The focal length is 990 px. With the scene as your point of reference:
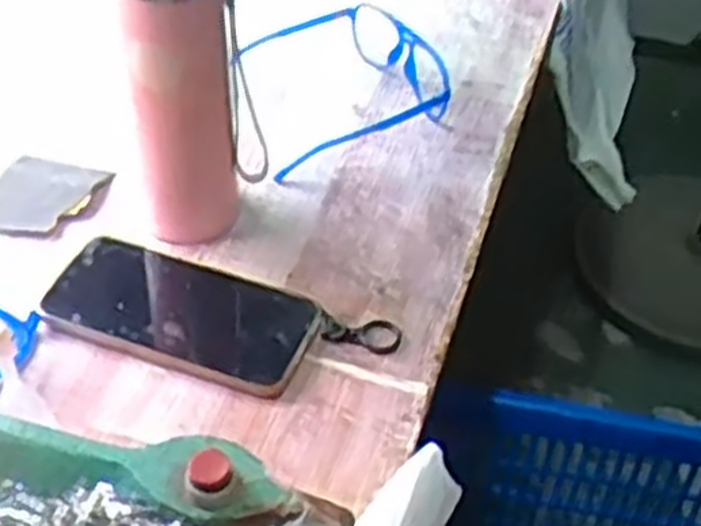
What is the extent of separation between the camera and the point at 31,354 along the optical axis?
58.8cm

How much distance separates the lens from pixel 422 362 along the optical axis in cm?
59.5

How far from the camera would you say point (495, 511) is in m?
1.21

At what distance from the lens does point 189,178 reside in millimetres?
635

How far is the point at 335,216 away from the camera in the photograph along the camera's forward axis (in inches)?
27.26

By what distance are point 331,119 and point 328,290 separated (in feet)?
0.70

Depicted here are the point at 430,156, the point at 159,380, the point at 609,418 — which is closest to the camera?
the point at 159,380

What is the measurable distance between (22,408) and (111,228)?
0.575ft

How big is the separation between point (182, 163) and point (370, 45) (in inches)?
9.41

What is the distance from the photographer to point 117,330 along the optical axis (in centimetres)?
59.3

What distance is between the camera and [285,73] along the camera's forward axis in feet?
2.60

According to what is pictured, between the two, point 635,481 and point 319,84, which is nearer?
point 319,84

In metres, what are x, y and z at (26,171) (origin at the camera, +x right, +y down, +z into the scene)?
(-0.225, -0.063, 0.693)

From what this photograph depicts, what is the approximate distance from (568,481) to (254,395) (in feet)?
2.02

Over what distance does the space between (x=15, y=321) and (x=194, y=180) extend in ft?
0.46

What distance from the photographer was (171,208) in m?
0.65

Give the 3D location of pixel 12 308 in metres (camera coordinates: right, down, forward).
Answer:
(-0.202, 0.027, 0.599)

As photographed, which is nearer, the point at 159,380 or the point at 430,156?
the point at 159,380

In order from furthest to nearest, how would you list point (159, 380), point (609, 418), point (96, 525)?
point (609, 418), point (159, 380), point (96, 525)

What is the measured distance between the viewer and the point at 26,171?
0.69 m

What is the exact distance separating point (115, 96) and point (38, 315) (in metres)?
0.17

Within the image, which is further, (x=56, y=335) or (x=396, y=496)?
(x=56, y=335)

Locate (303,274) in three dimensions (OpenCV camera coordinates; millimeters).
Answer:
(-30, 7, 638)
